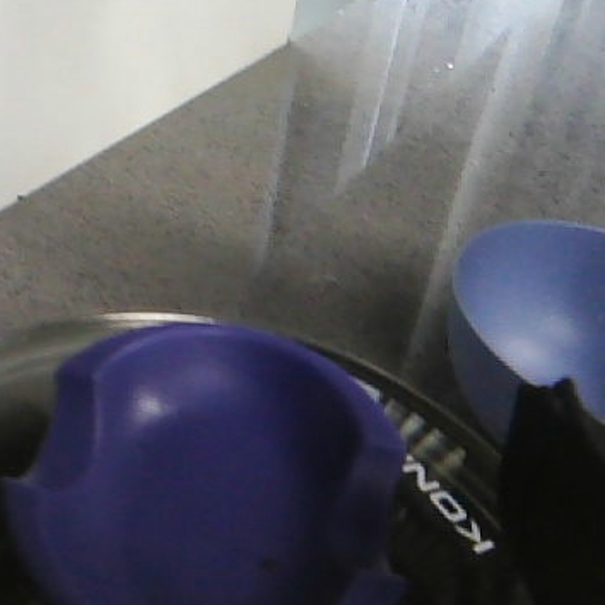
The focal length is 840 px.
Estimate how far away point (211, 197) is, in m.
0.525
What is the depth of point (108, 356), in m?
0.138
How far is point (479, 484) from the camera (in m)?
0.182
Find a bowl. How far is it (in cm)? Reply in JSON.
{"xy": [204, 498], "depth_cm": 13.2}
